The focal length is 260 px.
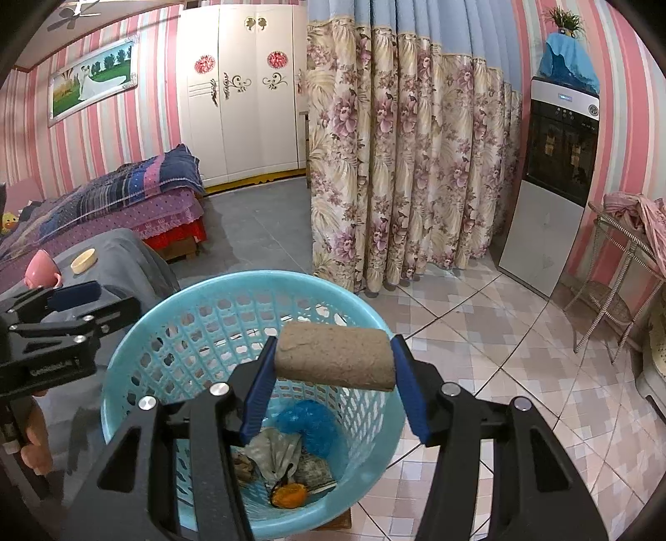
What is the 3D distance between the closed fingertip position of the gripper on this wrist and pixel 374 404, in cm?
9.9

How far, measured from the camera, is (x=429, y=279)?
1.088 meters

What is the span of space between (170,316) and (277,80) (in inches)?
108.67

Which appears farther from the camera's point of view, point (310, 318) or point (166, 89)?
point (166, 89)

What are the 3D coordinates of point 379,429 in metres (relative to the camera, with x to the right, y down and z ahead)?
(0.031, 0.107, 0.151)

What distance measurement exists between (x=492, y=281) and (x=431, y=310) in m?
0.439

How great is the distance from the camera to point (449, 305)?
94.9 cm

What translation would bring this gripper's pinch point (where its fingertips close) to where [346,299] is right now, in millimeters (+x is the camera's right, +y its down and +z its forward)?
(11, -12, 102)

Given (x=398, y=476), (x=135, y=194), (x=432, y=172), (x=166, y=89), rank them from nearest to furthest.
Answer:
1. (x=398, y=476)
2. (x=432, y=172)
3. (x=135, y=194)
4. (x=166, y=89)

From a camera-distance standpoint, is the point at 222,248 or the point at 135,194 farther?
the point at 222,248

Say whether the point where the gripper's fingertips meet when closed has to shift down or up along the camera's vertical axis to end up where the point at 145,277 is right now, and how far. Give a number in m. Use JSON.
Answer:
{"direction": "up", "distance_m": 0.029}

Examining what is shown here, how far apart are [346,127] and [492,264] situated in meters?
1.090

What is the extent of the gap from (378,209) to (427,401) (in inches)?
29.50

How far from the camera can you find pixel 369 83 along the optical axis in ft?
1.816

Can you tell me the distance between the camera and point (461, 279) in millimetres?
1092

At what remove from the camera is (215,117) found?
1960 mm

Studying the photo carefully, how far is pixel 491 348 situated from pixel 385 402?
2.662ft

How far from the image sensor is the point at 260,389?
0.082 metres

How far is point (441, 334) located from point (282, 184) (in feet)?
7.083

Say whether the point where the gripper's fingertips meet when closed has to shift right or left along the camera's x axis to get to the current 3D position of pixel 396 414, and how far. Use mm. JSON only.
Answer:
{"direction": "right", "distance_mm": 37}

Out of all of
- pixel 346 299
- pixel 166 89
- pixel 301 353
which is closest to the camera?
pixel 301 353

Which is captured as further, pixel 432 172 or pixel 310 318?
pixel 432 172

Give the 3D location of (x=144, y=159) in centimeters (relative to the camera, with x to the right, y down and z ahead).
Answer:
(-221.7, -133.2, 218.0)

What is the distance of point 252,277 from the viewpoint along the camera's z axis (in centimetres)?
26.4

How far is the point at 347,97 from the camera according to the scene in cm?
53.1

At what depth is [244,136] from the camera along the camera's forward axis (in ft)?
7.288

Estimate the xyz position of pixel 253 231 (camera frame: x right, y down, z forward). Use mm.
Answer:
(-502, -261, 1546)
